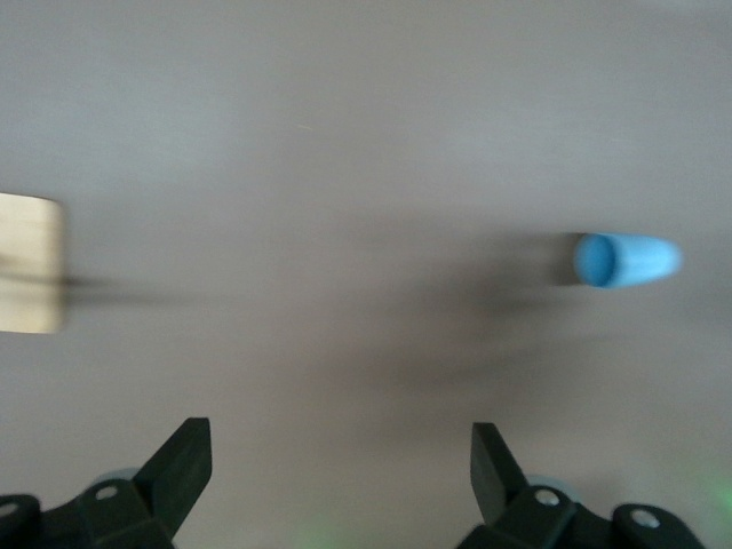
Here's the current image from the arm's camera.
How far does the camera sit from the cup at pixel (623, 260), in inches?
22.4 inches
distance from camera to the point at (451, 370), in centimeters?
64.1 centimeters
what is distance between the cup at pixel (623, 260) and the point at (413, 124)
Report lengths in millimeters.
323 millimeters
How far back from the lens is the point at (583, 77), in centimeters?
58.2 centimeters
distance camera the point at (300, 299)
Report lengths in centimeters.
57.8 centimeters
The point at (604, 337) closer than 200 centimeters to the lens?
yes
